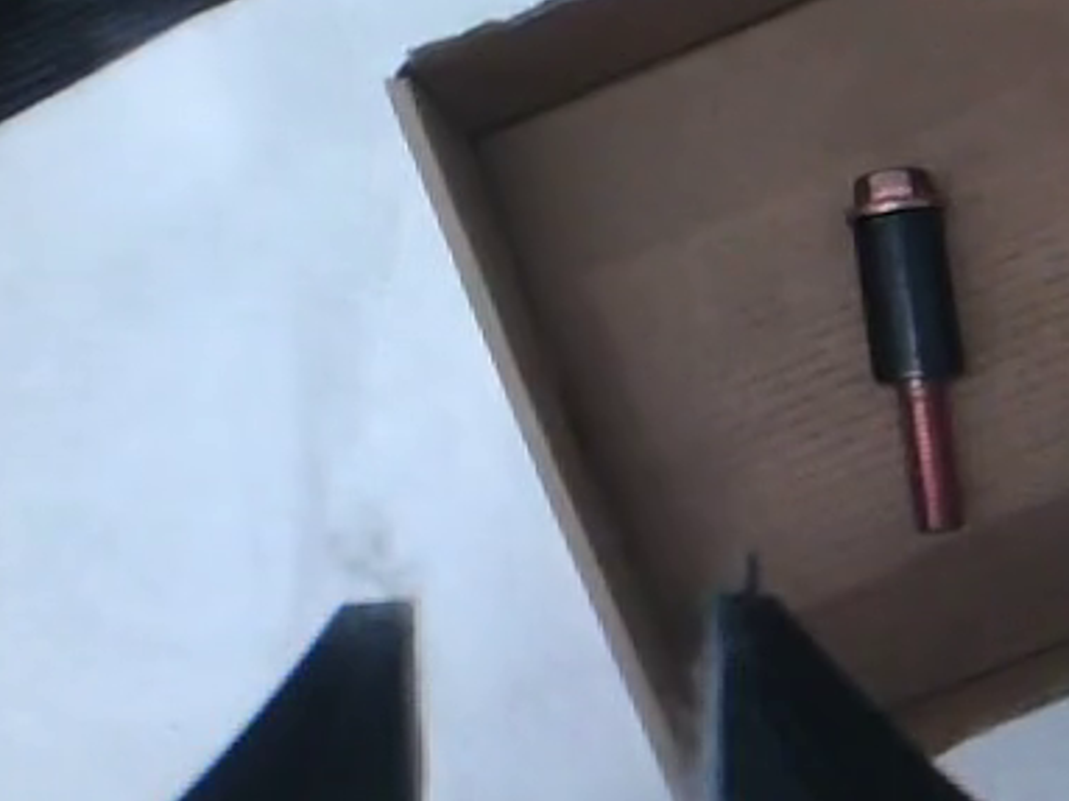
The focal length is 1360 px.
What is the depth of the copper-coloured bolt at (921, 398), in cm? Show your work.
Real size ≈ 7.4 cm
Opposite edges: (891, 172), (940, 531)
Size in pixels = √((940 − 891)² + (531 − 172)²) = 362 px
Depth = focal length × real size / size in pixels = 1360 × 7.4 / 362 = 27.8 cm
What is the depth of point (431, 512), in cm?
29.7
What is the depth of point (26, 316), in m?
0.314
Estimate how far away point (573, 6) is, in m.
0.268
